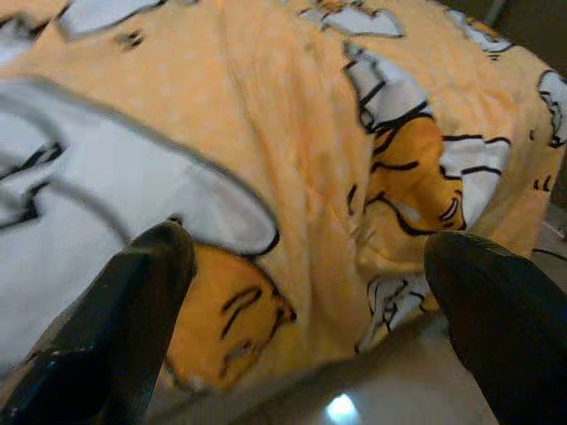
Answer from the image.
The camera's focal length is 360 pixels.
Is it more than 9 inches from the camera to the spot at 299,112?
Yes
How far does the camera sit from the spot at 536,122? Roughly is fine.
The spot at 536,122 sits about 0.47 meters away.
